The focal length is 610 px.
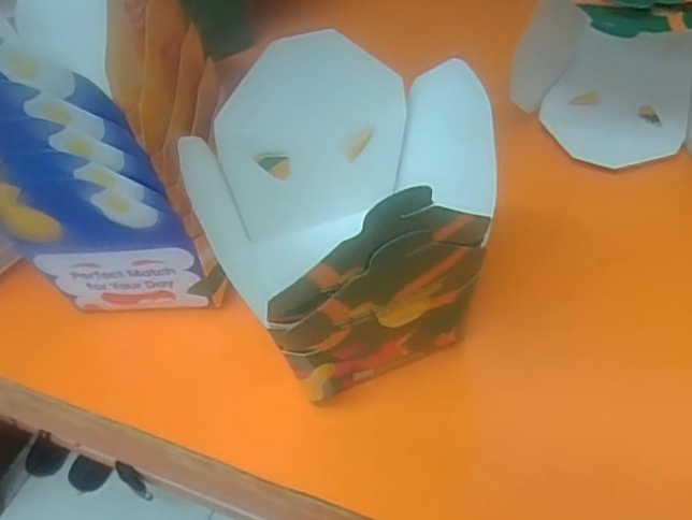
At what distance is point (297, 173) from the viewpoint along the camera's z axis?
1.074 ft

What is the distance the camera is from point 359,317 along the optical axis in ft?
0.835

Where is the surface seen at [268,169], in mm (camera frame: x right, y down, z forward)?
(-40, -47, 316)

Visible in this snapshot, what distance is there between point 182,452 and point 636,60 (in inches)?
16.99

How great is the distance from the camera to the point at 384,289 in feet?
0.810

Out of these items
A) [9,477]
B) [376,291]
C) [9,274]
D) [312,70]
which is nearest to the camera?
[376,291]

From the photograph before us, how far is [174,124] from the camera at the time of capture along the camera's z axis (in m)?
0.280

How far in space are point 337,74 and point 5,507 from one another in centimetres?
121.6

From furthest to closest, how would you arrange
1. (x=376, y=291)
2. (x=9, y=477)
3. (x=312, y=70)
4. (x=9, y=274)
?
(x=9, y=477)
(x=9, y=274)
(x=312, y=70)
(x=376, y=291)

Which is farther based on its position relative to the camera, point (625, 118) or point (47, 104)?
point (625, 118)

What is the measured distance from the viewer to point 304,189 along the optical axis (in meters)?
0.337

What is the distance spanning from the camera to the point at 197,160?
291mm

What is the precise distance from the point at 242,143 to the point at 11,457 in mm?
1170

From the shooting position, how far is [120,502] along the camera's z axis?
1.140 metres

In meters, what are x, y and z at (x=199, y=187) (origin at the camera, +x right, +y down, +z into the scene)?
(-0.073, -0.036, 0.305)

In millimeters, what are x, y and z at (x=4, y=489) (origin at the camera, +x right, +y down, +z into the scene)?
(-657, 442, 1172)

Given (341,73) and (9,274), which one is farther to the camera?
(9,274)

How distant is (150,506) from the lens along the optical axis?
44.35 inches

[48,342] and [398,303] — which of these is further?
[48,342]

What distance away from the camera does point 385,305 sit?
0.256 m

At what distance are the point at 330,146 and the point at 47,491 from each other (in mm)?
1136

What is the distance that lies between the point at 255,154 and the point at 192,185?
0.035m

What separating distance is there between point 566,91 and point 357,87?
228 mm
